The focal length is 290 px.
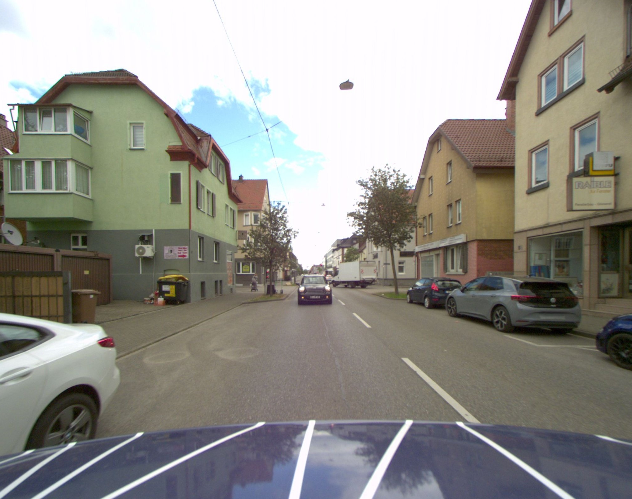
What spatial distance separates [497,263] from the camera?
1640cm

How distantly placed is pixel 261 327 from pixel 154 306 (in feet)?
26.4

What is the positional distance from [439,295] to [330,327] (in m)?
6.19

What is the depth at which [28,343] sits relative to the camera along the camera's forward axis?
7.42 ft

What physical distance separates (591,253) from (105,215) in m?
21.1

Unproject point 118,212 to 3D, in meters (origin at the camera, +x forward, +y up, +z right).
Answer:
(15.23, 1.91, -10.43)

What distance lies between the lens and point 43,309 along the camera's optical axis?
7580 mm

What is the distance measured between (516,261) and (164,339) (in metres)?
14.5

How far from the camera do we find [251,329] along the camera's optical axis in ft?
29.2

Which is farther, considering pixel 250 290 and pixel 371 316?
pixel 250 290

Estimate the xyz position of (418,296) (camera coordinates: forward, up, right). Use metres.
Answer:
(14.03, -2.37, 4.99)

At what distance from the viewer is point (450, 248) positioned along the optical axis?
20.0 meters

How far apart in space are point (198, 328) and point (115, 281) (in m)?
8.81

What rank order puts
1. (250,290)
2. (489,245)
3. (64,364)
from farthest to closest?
(250,290) > (489,245) > (64,364)

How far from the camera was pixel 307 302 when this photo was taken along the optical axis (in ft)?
45.6

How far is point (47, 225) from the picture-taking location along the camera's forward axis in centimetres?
1511

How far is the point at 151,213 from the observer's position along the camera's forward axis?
15.3 m

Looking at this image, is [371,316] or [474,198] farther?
[474,198]

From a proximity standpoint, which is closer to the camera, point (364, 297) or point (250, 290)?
point (364, 297)

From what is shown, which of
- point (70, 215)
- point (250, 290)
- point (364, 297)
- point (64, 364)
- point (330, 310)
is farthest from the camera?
point (250, 290)

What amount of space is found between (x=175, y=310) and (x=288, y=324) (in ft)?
21.8

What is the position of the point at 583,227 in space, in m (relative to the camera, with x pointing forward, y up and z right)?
(10.10, 0.72, 9.18)

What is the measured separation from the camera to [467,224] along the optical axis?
17476 millimetres
